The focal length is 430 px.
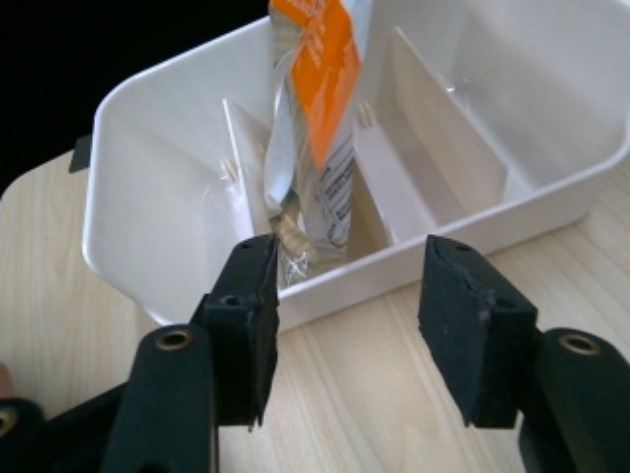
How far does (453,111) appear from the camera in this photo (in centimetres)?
20.1

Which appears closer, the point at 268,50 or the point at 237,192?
the point at 268,50

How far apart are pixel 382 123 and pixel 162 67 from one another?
0.14 metres

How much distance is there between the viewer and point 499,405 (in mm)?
77

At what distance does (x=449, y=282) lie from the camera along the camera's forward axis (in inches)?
3.41

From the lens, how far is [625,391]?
5.9 cm

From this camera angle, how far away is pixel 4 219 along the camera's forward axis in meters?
0.36

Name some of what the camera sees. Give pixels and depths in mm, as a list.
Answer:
- packet (319, 109): 141 mm
- bin (148, 237): 218 mm

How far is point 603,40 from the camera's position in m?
0.18

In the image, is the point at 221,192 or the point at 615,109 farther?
the point at 221,192

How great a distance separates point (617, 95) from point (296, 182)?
13.9 cm

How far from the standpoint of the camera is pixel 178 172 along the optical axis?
0.28 meters

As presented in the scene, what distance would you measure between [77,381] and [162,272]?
99mm

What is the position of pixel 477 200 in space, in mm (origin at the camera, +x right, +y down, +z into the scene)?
(80, -18, 213)

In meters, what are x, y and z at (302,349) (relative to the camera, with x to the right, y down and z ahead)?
(-0.007, 0.058, 0.221)

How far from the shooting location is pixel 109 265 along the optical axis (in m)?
0.18

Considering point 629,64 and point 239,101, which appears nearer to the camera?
point 629,64

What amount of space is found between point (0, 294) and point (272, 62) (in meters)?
0.26
